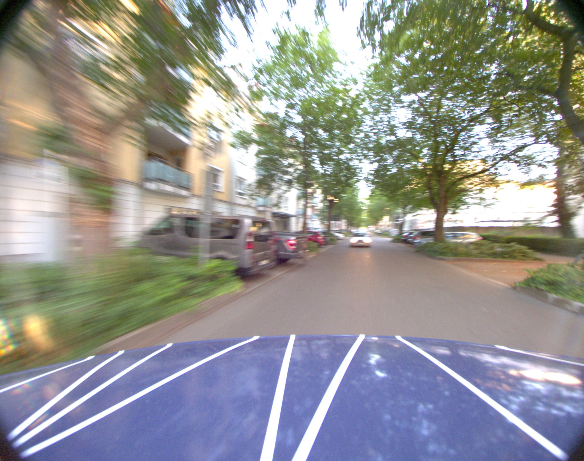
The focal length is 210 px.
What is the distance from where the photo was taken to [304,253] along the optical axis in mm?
9133

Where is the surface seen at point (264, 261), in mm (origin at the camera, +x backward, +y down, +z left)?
(-6401, 908, 880)

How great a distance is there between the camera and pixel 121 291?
3365mm

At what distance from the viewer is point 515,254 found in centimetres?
1044

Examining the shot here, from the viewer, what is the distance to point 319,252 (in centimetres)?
1389

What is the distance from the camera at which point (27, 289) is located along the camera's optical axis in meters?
3.10

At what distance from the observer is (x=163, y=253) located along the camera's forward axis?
20.6 feet

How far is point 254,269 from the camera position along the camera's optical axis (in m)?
5.74

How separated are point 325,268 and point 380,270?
230cm

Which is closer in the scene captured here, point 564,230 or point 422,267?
point 422,267

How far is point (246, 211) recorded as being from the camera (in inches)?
688

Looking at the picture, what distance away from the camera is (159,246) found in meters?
6.31

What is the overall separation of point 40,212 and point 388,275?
458 inches

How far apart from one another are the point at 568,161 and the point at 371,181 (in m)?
12.6

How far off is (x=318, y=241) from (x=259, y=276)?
12.0m

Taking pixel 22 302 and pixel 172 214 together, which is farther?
pixel 172 214

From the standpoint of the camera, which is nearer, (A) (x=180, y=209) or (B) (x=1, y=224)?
(B) (x=1, y=224)

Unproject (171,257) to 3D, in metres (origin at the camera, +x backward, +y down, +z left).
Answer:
(-6.20, 0.74, 3.69)

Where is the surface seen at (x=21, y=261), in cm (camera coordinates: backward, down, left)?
(-600, 85, 793)

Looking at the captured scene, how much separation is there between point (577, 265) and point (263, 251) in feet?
25.4

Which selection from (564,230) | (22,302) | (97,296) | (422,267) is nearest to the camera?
(97,296)

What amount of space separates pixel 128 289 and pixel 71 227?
130 cm

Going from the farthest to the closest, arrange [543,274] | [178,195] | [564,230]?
[564,230] → [178,195] → [543,274]
